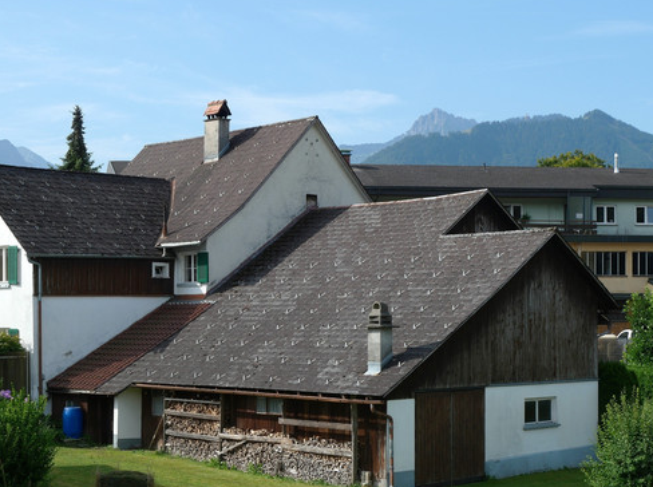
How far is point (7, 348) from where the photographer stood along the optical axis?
113ft

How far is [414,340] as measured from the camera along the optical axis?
2707 centimetres

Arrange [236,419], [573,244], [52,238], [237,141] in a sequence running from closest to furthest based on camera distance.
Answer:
[236,419]
[52,238]
[237,141]
[573,244]

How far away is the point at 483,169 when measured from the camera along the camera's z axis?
75.6 m

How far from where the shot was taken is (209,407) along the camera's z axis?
30389 millimetres

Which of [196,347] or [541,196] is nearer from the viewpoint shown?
[196,347]

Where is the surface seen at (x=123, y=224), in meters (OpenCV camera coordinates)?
(-7.23, -0.69, 38.13)

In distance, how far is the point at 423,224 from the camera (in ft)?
110

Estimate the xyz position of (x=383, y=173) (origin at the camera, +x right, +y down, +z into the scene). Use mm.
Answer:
(3893, -4816, 73848)

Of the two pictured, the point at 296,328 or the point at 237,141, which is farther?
the point at 237,141

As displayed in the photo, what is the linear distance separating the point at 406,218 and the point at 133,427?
35.2ft

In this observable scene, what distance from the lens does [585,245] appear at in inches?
2785

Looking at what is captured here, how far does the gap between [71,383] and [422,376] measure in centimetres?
1276

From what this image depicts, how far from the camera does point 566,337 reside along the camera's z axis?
103ft

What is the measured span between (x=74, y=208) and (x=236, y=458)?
12.6 meters

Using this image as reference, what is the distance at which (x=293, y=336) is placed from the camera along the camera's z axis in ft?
98.9

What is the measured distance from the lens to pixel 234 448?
96.7 ft

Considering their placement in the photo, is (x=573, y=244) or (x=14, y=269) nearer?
(x=14, y=269)

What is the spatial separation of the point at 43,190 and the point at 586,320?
750 inches

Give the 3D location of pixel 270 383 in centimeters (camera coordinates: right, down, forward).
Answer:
(-145, 365, 2806)

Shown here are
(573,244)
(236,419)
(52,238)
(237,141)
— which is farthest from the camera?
(573,244)

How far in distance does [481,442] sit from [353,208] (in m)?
11.3

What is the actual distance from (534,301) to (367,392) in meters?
6.91
